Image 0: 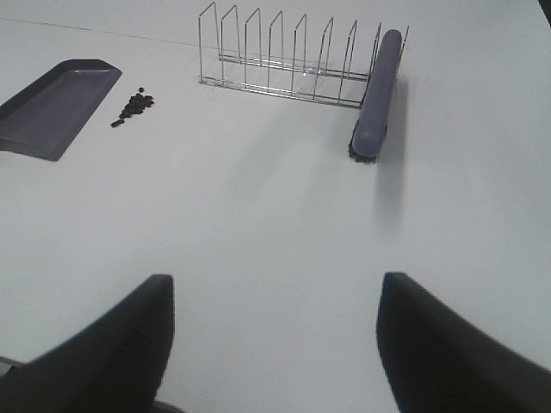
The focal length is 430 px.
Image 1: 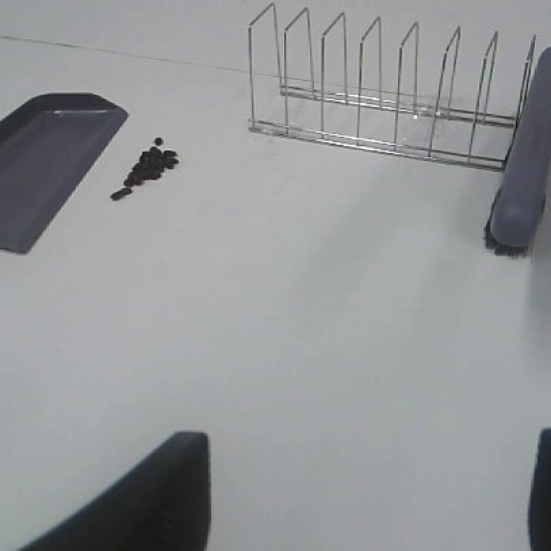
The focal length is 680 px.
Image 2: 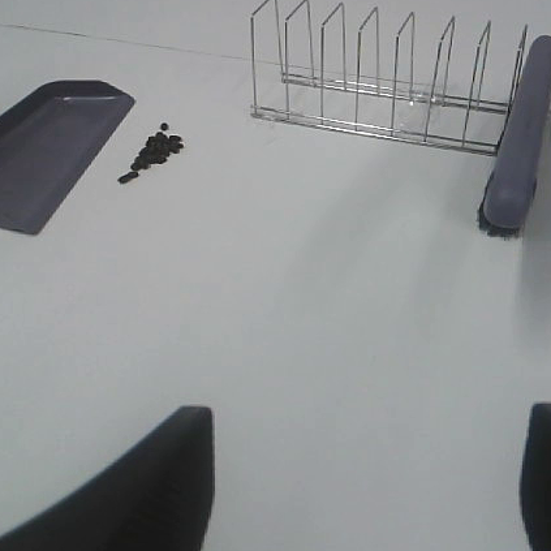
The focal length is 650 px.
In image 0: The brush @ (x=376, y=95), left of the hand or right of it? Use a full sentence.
The brush @ (x=376, y=95) lies to the gripper's right.

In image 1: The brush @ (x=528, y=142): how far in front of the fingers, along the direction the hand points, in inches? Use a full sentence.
Along the tool axis, the brush @ (x=528, y=142) sits beyond the tool tip by 15.9 inches.

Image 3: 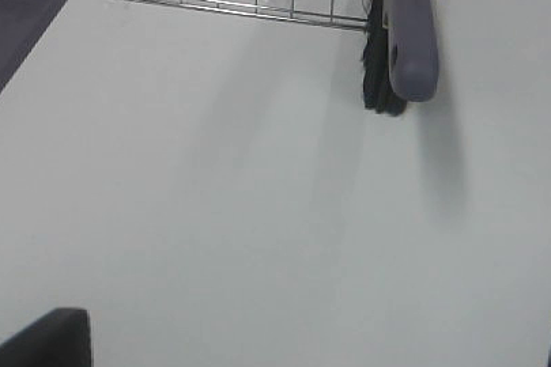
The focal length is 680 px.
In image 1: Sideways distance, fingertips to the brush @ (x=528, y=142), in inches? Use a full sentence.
Centering the tool tip on the brush @ (x=528, y=142) calls for a sideways translation of 4.9 inches right.

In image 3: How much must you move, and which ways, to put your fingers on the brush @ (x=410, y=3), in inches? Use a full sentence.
The displacement from the fingertips to the brush @ (x=410, y=3) in the end-effector frame is 2.7 inches right, 0.7 inches up and 14.6 inches forward.

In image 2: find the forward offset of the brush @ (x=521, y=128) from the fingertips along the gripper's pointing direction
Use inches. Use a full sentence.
Only counting the approach direction, the brush @ (x=521, y=128) is forward of the fingertip plane by 15.9 inches.

